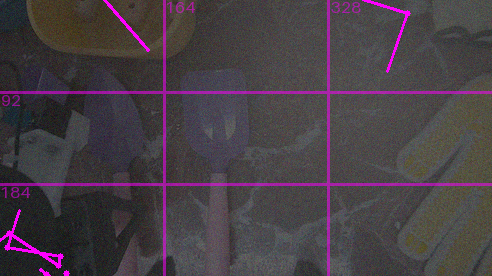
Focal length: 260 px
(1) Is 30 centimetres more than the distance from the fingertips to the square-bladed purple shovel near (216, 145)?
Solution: yep
